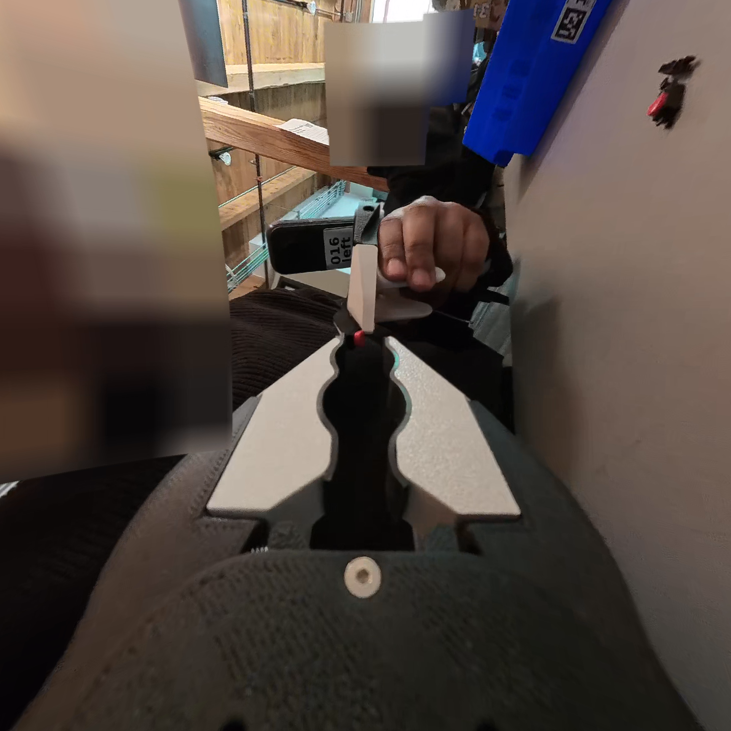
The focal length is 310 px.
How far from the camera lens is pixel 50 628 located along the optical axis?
15.8 cm

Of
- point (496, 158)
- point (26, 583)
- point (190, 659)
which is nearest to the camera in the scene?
point (190, 659)

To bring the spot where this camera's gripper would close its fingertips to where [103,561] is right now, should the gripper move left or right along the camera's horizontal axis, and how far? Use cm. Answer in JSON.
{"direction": "left", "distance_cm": 14.7}

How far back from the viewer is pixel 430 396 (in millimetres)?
95

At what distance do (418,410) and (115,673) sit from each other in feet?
0.24

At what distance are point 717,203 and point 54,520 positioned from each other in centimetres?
36.0

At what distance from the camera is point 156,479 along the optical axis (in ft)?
0.66

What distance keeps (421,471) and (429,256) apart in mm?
155

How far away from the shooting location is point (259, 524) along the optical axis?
0.203 ft

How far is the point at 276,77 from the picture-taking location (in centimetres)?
352.8

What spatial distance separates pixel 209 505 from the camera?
6.4cm

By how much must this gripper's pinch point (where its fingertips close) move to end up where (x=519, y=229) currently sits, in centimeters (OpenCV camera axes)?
(19.3, -15.6, 23.2)

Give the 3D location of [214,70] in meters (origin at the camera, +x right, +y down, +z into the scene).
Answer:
(-0.944, -1.843, 1.917)

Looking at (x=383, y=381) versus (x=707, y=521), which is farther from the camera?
(x=383, y=381)

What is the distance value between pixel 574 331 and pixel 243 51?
15.712 ft

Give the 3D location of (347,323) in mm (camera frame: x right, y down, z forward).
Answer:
(-11, -24, 175)

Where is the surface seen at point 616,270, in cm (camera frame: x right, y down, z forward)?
(13.0, -4.9, 16.0)

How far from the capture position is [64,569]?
0.556 feet

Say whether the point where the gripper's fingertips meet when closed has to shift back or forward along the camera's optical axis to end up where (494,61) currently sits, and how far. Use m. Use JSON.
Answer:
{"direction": "forward", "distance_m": 0.225}

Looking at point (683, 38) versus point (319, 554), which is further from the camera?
point (683, 38)

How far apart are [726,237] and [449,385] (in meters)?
0.11

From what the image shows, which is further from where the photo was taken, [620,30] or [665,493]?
[620,30]

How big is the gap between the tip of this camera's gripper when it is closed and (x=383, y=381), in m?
0.16

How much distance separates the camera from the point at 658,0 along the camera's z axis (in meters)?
0.22

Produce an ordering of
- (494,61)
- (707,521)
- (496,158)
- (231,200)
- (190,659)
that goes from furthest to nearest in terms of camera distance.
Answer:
(231,200) → (496,158) → (494,61) → (707,521) → (190,659)

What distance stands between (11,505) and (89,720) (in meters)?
0.25

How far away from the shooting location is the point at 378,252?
21.2 cm
